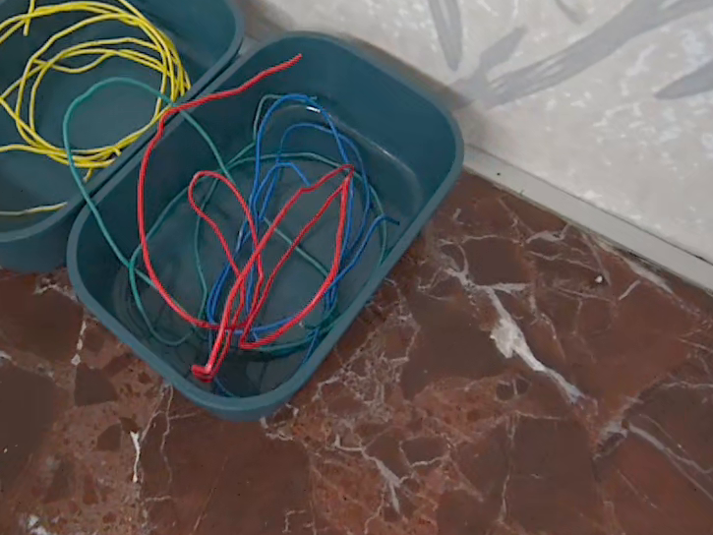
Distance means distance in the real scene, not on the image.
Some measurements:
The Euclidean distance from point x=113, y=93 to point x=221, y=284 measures 18.2 centimetres.
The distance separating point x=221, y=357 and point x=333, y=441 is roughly 8.4 centimetres.
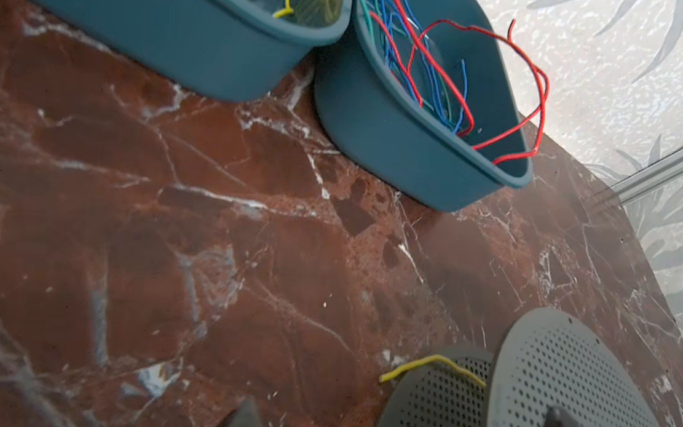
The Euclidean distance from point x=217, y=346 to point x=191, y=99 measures 11.3 centimetres.
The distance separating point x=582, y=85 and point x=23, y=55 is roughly 63.7 centimetres.
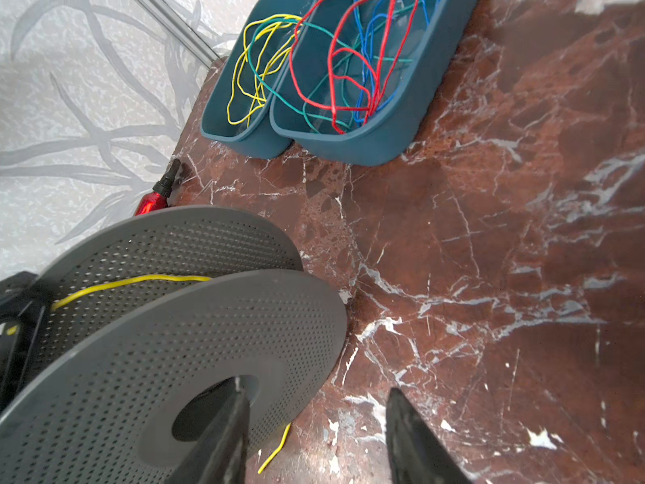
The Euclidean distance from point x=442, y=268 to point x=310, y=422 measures 16.8 centimetres.
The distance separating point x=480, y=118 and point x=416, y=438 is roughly 24.6 centimetres.
